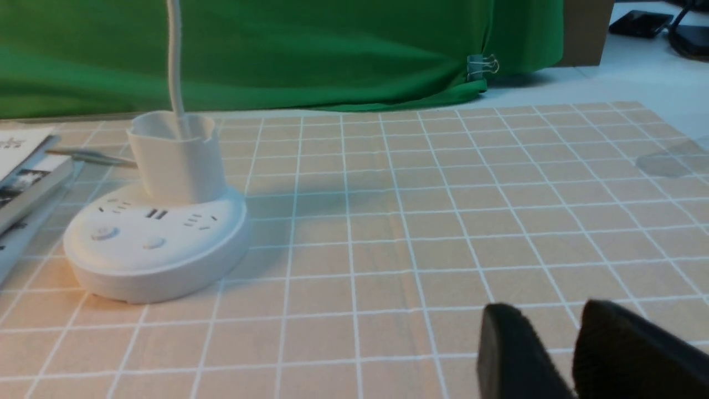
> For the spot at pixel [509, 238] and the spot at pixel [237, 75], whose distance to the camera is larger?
The spot at pixel [237, 75].
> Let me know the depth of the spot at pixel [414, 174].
Around 19.4 in.
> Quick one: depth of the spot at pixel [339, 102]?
Around 24.9 in.
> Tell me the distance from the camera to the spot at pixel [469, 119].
Around 23.5 in.
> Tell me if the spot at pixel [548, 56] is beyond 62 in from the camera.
Nope.
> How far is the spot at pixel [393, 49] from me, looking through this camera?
Around 24.1 in.
